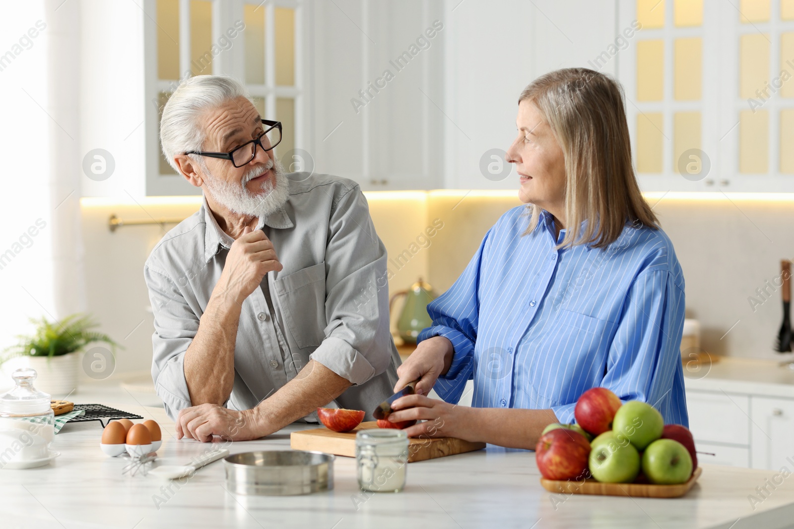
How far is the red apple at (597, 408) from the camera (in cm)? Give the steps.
Edge pixels: (607, 388), (586, 431)
Physical span ~ 7.1 cm
Span in the image = sqrt((607 - 586)**2 + (431 - 388)**2) = 48 px
Focal length ~ 2140 px
Distance from the camera = focal length * physical span / span in the image = 2140 * 7.1 / 48 = 316.5 cm
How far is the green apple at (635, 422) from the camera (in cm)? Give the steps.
Edge pixels: (617, 411), (660, 436)
Physical span ~ 7.3 cm
Span in the image = sqrt((660 - 617)**2 + (436 - 411)**2) = 50 px
Distance from the camera = focal length * physical span / span in the image = 2140 * 7.3 / 50 = 312.4 cm
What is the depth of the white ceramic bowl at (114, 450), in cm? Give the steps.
Edge pixels: (101, 449), (125, 449)
Physical span ~ 3.9 cm
Span in the image = 125 - 101 = 24 px
Distance from the camera = focal length * physical span / span in the image = 2140 * 3.9 / 24 = 347.8 cm
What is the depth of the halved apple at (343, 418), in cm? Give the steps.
Edge pixels: (317, 412), (364, 414)
Physical span ~ 7.6 cm
Span in the image = sqrt((364 - 317)**2 + (414 - 412)**2) = 47 px
Distance from the camera = focal length * physical span / span in the image = 2140 * 7.6 / 47 = 346.0 cm
